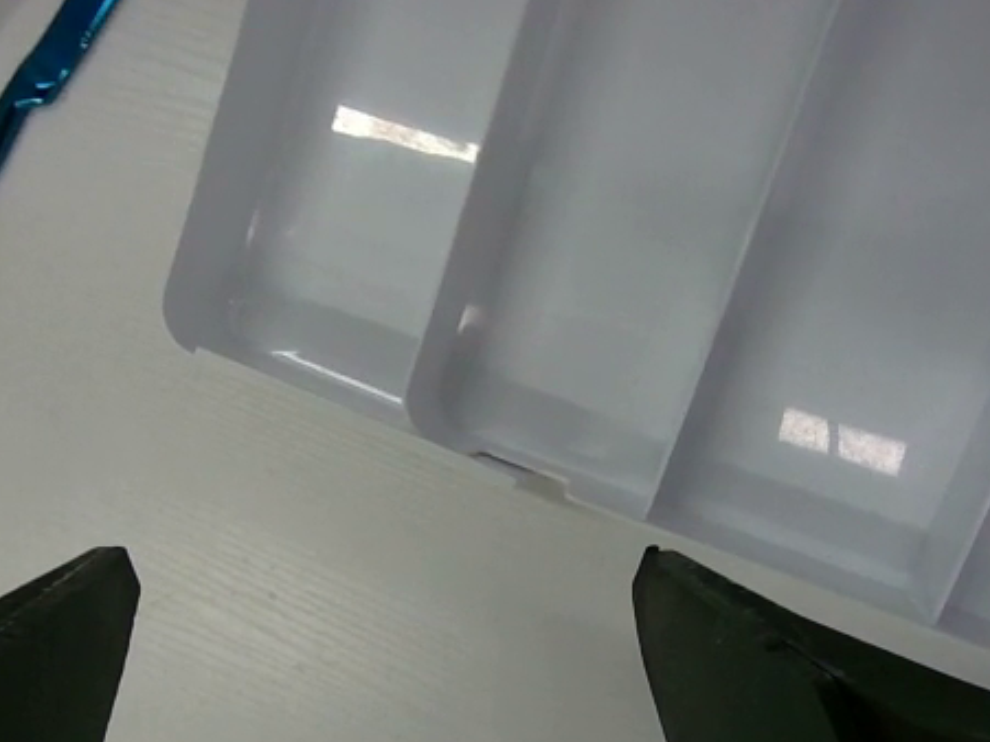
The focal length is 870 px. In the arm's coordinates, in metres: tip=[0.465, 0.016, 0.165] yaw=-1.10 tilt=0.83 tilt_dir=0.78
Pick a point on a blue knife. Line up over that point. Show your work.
Blue knife: pixel (86, 9)
Spot straight below the gripper: (529, 473)
Offset right in the image ≈ -0.173 m
Offset up in the image ≈ 0.177 m
Image right, in the arm's axes = (cos(yaw), sin(yaw)) = (cos(-1.10), sin(-1.10)) = (0.454, -0.891)
Image up, in the arm's axes = (-sin(yaw), cos(yaw)) = (0.891, 0.454)
Move = offset right × image right + offset up × image up = -0.173 × (0.454, -0.891) + 0.177 × (0.891, 0.454) = (0.079, 0.235) m
New position = tip + move = (0.465, 0.016) + (0.079, 0.235) = (0.544, 0.251) m
Distance to move = √(0.079² + 0.235²) = 0.248 m
Already lined up (within 0.02 m)? 0.248 ≥ 0.02, so no
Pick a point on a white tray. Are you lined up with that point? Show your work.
White tray: pixel (690, 220)
Spot straight below the gripper: (529, 473)
Offset right in the image ≈ 0.051 m
Offset up in the image ≈ 0.080 m
Image right, in the arm's axes = (cos(yaw), sin(yaw)) = (cos(-1.10), sin(-1.10)) = (0.454, -0.891)
Image up, in the arm's axes = (-sin(yaw), cos(yaw)) = (0.891, 0.454)
Move = offset right × image right + offset up × image up = 0.051 × (0.454, -0.891) + 0.080 × (0.891, 0.454) = (0.094, -0.009) m
New position = tip + move = (0.465, 0.016) + (0.094, -0.009) = (0.559, 0.007) m
Distance to move = √(0.094² + (-0.009)²) = 0.094 m
Lined up (within 0.02 m)? 0.094 ≥ 0.02, so no
